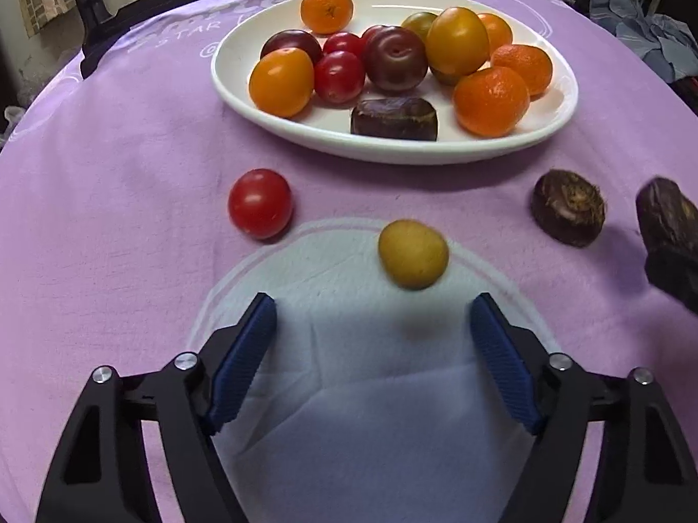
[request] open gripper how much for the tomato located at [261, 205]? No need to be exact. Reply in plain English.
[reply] In reality, the tomato located at [261, 205] is 3 cm wide.
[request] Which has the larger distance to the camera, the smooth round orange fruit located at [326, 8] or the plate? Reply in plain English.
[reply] Comparing the plate and the smooth round orange fruit located at [326, 8], the more distant object is the smooth round orange fruit.
